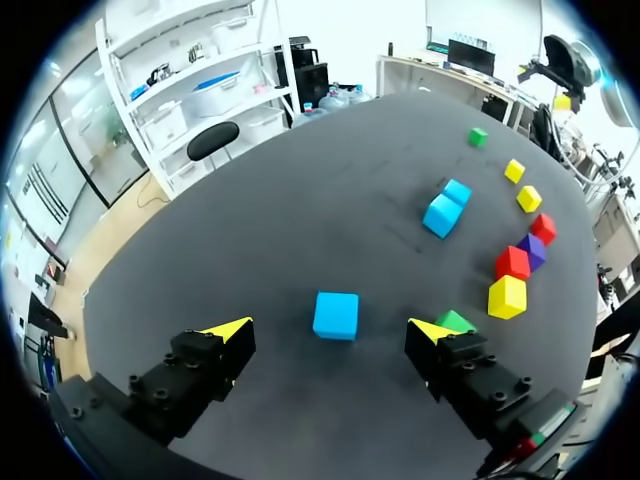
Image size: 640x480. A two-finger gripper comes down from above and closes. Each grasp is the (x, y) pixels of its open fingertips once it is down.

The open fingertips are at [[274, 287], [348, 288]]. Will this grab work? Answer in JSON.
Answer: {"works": false, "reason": "slips"}

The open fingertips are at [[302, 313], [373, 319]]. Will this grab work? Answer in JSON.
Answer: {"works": true}

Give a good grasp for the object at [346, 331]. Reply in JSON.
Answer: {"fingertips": [[305, 318], [370, 321]]}

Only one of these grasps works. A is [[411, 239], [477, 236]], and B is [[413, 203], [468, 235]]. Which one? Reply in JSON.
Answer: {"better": "B", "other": "slips"}

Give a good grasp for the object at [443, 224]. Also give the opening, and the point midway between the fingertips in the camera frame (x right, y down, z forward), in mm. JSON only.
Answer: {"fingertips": [[405, 221], [469, 218]], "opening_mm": 86, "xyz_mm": [123, -28, 211]}

